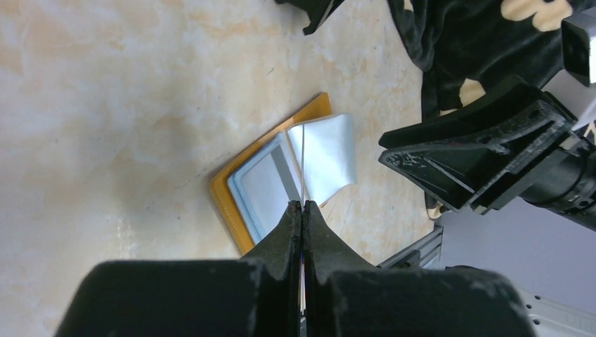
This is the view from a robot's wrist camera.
Question: what is distance of the point at (119, 131) to the camera
Answer: 0.161 m

Question: The point at (450, 92) or the point at (67, 128): which one is nearer the camera?
Answer: the point at (67, 128)

Question: is the point at (395, 17) more distant from the lens than the point at (305, 151)
Answer: yes

Question: Could you tell me how far apart the point at (119, 131) and the point at (67, 128) really are?
Answer: 0.023 m

Question: What is the depth value of the point at (566, 144)?
Answer: 0.195 m

Question: Has the point at (147, 181) got more than 0.4 m of space between it and the camera?
Answer: no

Question: distance from the point at (395, 17) to the point at (566, 144)?
Answer: 0.297 m

